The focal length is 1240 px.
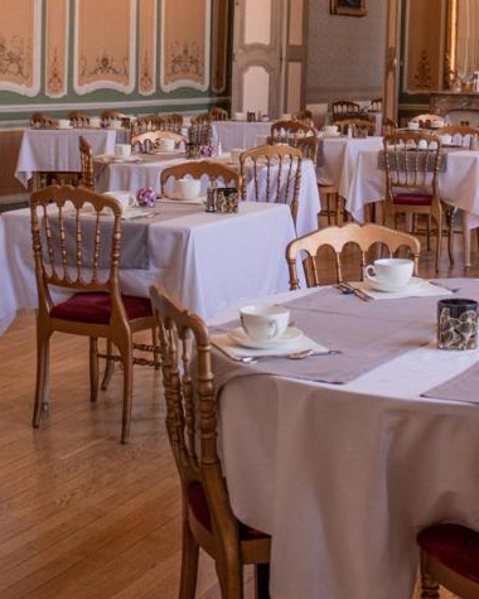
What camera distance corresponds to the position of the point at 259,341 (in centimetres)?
269

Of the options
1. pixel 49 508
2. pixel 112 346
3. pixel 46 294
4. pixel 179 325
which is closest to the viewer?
pixel 179 325

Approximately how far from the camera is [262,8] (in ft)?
40.7

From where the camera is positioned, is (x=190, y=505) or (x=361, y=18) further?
(x=361, y=18)

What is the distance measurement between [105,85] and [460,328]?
894cm

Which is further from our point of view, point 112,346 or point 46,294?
point 112,346

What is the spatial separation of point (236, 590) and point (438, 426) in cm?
58

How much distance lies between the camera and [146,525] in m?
3.82

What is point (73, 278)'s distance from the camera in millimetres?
4729

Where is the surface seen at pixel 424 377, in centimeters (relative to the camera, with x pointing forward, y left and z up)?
(251, -37, -16)

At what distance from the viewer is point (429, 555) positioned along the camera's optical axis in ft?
7.99

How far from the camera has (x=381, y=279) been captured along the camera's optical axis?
3.26m

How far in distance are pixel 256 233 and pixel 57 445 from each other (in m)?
1.20

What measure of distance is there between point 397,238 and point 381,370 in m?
1.18

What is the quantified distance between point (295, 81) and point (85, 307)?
8.57 meters

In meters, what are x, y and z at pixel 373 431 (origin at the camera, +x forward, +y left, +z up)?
(2.39, -0.26, -0.25)

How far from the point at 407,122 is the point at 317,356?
30.8ft

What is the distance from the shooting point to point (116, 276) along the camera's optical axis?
4566 mm

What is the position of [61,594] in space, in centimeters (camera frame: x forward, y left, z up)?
(336, 46, -76)

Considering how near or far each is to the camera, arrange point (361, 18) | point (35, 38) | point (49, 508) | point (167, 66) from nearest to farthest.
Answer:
point (49, 508)
point (35, 38)
point (167, 66)
point (361, 18)

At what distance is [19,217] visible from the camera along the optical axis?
4.97 meters

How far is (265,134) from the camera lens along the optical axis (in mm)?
10044
